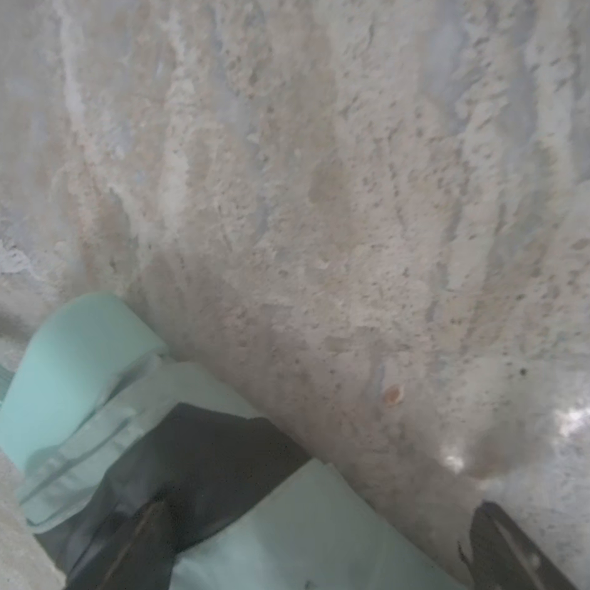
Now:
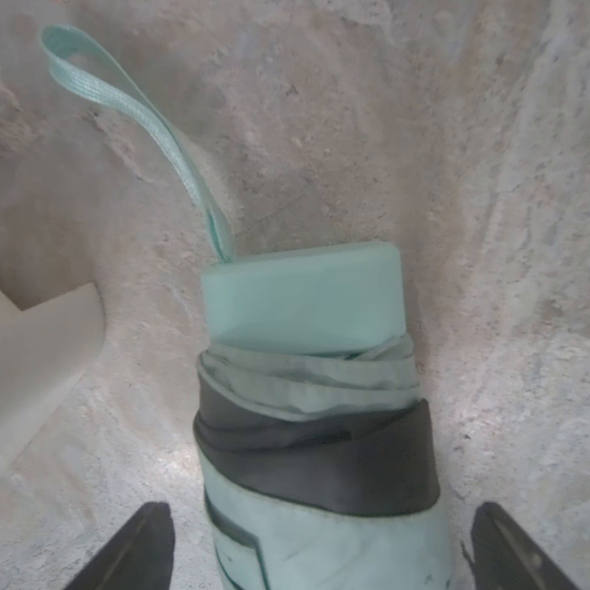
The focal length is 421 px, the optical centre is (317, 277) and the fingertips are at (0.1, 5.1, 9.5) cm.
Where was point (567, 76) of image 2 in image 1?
[165, 255]
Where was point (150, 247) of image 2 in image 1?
out of view
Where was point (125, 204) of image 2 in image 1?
out of view
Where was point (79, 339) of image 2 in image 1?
out of view
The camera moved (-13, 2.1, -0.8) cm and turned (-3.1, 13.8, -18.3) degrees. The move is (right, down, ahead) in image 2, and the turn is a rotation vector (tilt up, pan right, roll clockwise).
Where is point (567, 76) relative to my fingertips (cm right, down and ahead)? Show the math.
In image 1: (165, 255)
Lens distortion: small
Corrected for the turn = (165, 255) rotated by (3.1, -13.8, 18.3) degrees = (58, 158)
Parallax in x = 58 - 567 = -509 px
Pixels from centre = 58 - 317 = -259 px
Depth = (focal length * move right - pixels from centre * move ahead) / parallax = (421 * (-13) - (-259) * (-0.8)) / (-509) = (-5473 - 207.2) / (-509) = -5680.2 / (-509) = 11.2 cm
Right of the camera: about 6.7 cm
Down from the camera: about -5.0 cm
Offset = (right, down, depth) - fingertips = (6.7, -5.0, 11.2) - (0.1, 5.1, 9.5) = (6.6, -10.1, 1.7) cm
Between the fingers? no
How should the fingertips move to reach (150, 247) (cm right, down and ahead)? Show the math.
In image 1: out of view, so can't triangulate
Estimated depth: about 13.5 cm
Right of the camera = (x - centre x) * depth / focal length = (150 - 317) * 13.5 / 421 = -5.4 cm
Down from the camera = (y - centre y) * depth / focal length = (247 - 277) * 13.5 / 421 = -1.0 cm
Offset = (right, down, depth) - fingertips = (-5.4, -1.0, 13.5) - (0.1, 5.1, 9.5) = (-5.5, -6.1, 4.0) cm
Between the fingers? no
